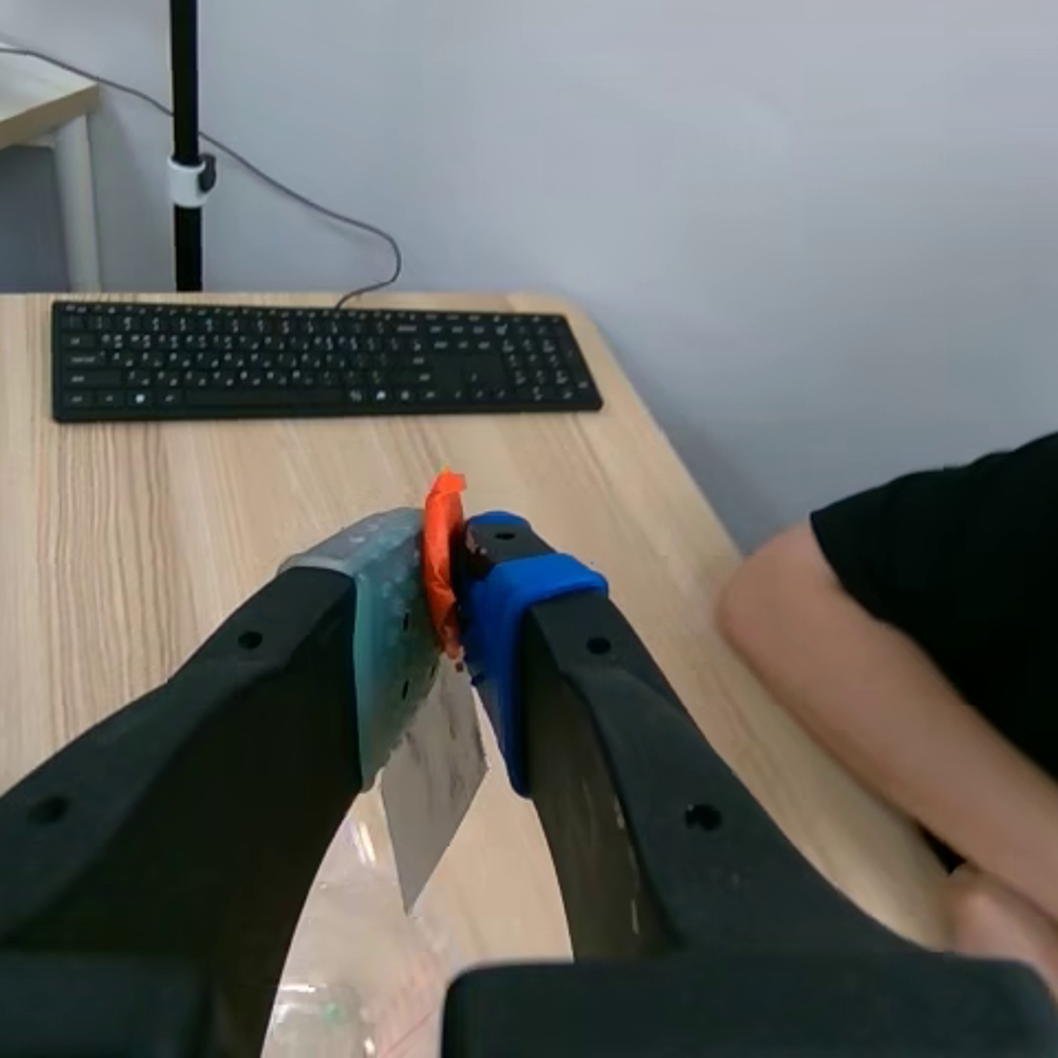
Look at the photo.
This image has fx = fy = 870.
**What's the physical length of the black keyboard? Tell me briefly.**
close to 16.2 inches

